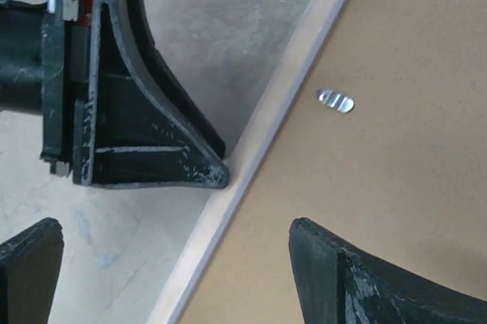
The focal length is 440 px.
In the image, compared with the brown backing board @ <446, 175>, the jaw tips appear lower.
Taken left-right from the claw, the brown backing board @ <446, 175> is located 12.5 centimeters right.
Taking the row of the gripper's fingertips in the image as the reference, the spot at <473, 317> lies below it.
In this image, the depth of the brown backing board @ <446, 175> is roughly 20.1 centimeters.
